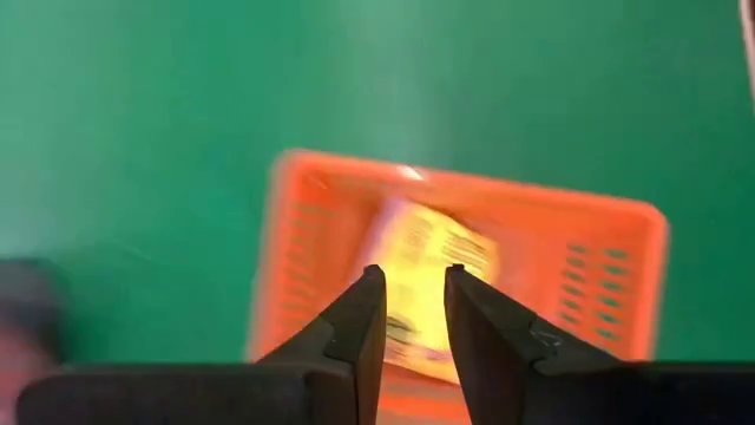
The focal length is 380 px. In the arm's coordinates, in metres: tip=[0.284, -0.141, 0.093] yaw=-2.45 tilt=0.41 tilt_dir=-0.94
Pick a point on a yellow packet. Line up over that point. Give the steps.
Yellow packet: at (422, 242)
Where the gripper would land: (398, 265)
Error right in the picture ~ 0.013 m
Error up in the picture ~ 0.010 m
Picture right, in the arm's axes = (cos(yaw), sin(yaw)) = (cos(-2.45), sin(-2.45)) = (-0.770, -0.638)
Picture up, in the arm's axes = (-sin(yaw), cos(yaw)) = (0.638, -0.770)
Move = error right * picture right + error up * picture up = 0.013 * (-0.770, -0.638) + 0.010 * (0.638, -0.770) = (-0.004, -0.016) m
Goal = tip + move = (0.284, -0.141) + (-0.004, -0.016) = (0.280, -0.157) m
Distance to move = sqrt((-0.004)**2 + (-0.016)**2) = 0.016 m
Lined up before moving (within 0.02 m)? 0.016 < 0.02, so yes
